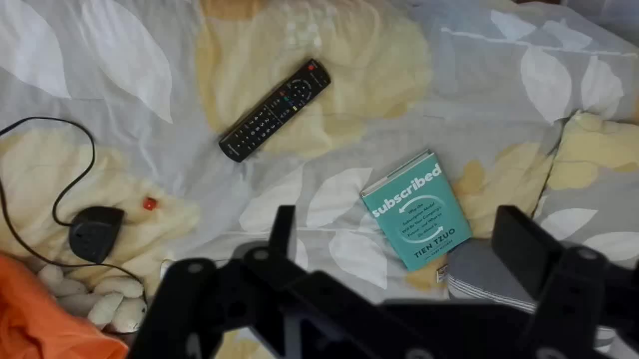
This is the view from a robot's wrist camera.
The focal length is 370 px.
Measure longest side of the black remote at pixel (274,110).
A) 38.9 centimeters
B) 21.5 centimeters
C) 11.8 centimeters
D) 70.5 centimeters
B)
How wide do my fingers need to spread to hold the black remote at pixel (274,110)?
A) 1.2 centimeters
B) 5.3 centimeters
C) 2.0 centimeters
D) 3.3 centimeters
B)
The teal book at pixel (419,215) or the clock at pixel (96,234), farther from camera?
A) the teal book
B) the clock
A)
